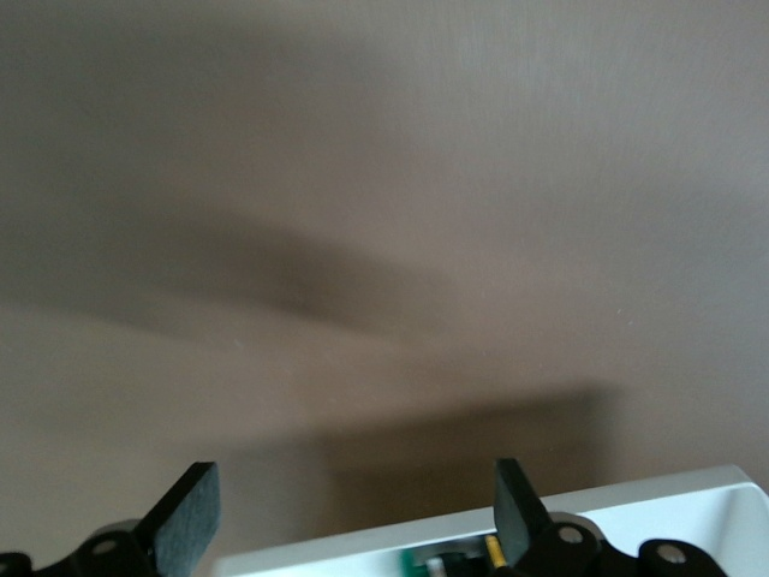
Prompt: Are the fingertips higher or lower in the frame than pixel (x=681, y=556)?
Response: The fingertips are higher in the frame.

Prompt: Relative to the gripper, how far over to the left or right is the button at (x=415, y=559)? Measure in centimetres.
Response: The side-to-side move that centers the gripper on the button at (x=415, y=559) is 2.3 centimeters right.

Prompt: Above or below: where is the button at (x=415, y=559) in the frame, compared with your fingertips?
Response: The button at (x=415, y=559) appears below the fingertips in the frame.

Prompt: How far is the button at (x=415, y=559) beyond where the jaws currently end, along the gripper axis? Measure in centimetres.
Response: Counting only the direction the gripper points, the button at (x=415, y=559) is ahead of the jaw tips by 4.2 centimeters.

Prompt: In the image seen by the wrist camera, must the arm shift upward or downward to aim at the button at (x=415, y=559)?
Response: Going by the hand-eye camera, the hand must shift toward the button at (x=415, y=559) down.

